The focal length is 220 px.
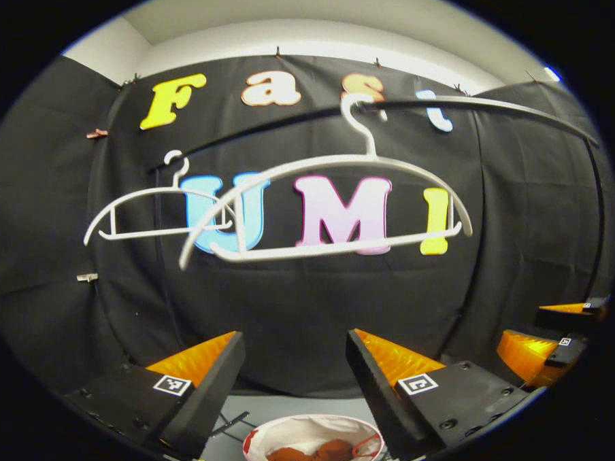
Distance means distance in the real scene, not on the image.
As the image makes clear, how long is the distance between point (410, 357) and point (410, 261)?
764 mm

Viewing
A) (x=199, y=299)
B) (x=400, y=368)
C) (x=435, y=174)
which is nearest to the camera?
(x=400, y=368)

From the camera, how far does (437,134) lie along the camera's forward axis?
2.620 feet

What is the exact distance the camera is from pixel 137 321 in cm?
68.5

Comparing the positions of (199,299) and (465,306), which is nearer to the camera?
(199,299)

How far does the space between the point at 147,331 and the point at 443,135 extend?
5.731ft

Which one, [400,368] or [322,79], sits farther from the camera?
[322,79]

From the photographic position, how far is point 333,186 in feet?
2.414

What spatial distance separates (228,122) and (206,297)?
757 millimetres

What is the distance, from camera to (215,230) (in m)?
0.699

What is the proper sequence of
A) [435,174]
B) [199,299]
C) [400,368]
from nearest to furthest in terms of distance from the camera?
[400,368] → [199,299] → [435,174]

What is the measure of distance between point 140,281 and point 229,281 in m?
0.418

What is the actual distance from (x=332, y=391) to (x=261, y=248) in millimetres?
893

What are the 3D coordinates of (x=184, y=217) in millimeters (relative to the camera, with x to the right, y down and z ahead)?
(-443, -57, 692)

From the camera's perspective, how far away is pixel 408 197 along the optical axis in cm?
78.0

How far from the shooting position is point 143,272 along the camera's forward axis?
0.685 m

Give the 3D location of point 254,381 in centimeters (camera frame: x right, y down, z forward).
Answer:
(-23.6, 79.8, 75.6)

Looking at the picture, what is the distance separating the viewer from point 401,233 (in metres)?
0.776

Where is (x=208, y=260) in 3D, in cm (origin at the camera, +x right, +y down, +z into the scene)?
(-34.7, 12.0, 70.1)

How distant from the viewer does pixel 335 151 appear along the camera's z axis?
756 millimetres

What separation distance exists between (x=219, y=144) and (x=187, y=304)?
2.295 ft

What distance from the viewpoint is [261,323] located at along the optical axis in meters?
0.725
